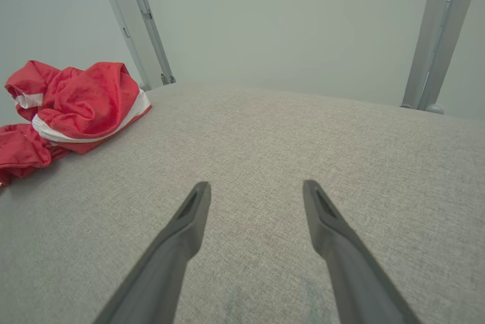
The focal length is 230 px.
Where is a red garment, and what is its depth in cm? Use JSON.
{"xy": [80, 105], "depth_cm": 31.6}
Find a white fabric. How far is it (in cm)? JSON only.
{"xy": [44, 130], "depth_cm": 29.5}
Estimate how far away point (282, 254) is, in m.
0.16
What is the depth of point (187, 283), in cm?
16.2
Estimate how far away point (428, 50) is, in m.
0.48
